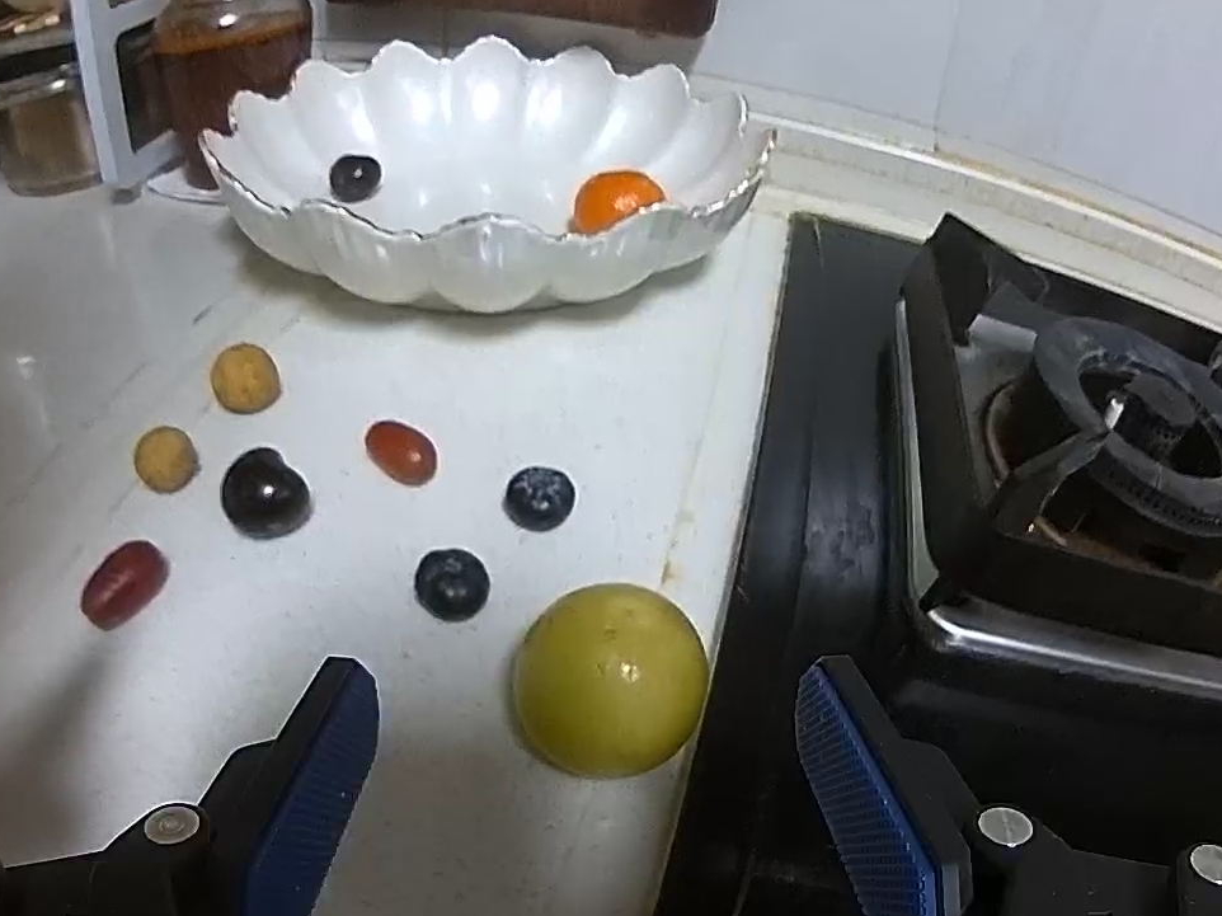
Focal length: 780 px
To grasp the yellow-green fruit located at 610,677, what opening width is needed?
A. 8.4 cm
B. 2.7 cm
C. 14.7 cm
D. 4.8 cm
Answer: D.
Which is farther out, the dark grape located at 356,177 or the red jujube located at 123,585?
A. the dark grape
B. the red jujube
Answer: A.
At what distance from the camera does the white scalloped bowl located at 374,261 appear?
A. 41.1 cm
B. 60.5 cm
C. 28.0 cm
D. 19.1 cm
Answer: C.
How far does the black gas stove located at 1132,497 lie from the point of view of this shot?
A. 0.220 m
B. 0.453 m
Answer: A.
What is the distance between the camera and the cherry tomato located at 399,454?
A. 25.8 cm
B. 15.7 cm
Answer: A.
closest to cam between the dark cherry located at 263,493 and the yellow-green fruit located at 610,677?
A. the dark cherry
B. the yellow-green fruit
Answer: B.
